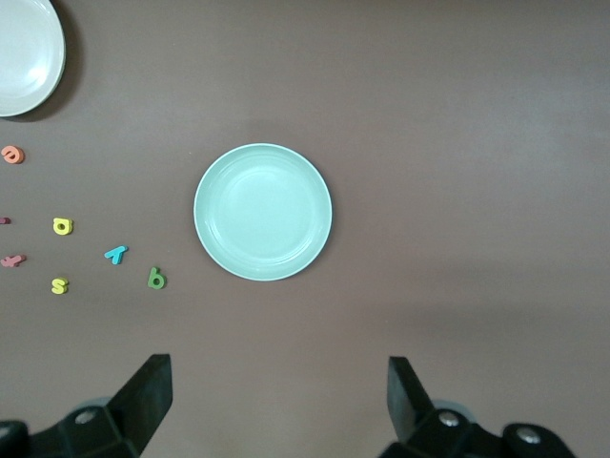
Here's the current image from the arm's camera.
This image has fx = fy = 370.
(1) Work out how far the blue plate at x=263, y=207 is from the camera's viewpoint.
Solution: Close to 54.7 cm.
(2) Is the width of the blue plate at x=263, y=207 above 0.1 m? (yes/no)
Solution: yes
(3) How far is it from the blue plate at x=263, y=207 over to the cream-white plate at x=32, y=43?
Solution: The distance is about 40.3 cm.
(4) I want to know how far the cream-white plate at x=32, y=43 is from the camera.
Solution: Roughly 52.4 cm from the viewpoint.
